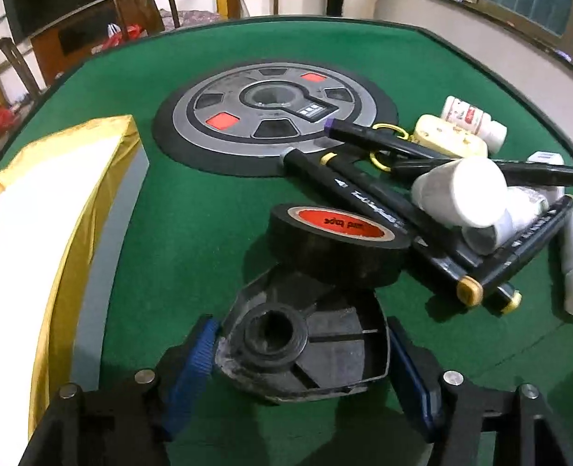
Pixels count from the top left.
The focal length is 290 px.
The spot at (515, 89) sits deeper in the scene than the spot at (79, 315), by 0.243 metres.
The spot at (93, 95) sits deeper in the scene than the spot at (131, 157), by 0.140 metres.
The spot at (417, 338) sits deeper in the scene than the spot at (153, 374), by 0.047 metres.
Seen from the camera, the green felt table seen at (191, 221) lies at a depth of 0.160 metres.
